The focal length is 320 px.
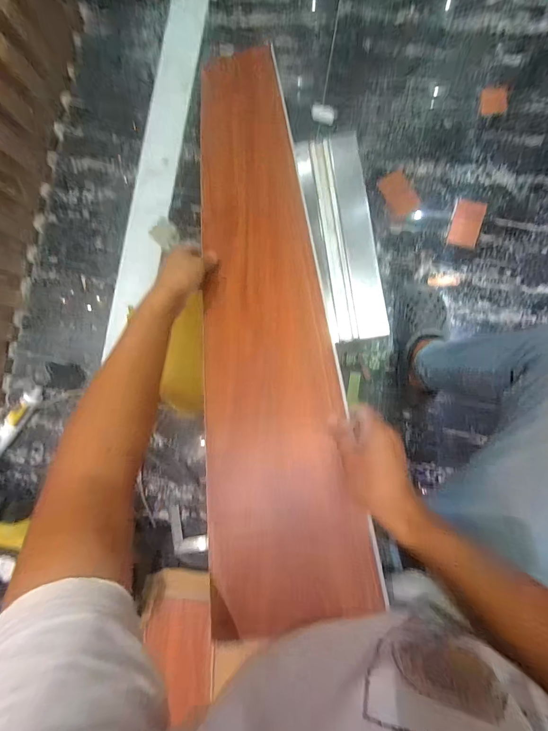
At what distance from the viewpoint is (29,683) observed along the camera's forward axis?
0.175 meters

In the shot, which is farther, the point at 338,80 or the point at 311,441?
the point at 338,80

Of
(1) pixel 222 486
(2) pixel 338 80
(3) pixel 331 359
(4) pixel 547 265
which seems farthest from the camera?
(2) pixel 338 80

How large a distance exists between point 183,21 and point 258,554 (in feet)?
4.259

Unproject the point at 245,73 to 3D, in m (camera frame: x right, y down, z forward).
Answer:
(-0.063, -0.652, 0.725)

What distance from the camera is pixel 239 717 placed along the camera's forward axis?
20.1 cm

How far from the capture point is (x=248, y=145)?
24.95 inches

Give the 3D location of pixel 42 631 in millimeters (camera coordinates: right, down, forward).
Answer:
(-140, 161, 196)

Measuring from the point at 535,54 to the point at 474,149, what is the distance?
0.262 metres

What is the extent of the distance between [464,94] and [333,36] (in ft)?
1.235

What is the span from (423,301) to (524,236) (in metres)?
0.310

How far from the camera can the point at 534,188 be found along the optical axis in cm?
79.0

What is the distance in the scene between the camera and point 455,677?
220 millimetres

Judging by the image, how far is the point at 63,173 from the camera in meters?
0.909

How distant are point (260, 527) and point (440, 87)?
1.083 meters

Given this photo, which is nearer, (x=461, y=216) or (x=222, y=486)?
(x=222, y=486)

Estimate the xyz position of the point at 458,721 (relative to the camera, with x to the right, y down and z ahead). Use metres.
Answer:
(0.112, 0.215, 0.196)

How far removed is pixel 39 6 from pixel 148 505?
4.207 ft

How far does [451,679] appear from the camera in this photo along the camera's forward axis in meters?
0.219

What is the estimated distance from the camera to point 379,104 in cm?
84.9

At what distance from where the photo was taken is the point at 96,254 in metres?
0.902

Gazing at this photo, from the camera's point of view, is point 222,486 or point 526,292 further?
point 526,292

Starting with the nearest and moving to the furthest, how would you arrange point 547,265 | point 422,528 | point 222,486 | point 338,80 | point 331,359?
point 422,528
point 222,486
point 331,359
point 547,265
point 338,80
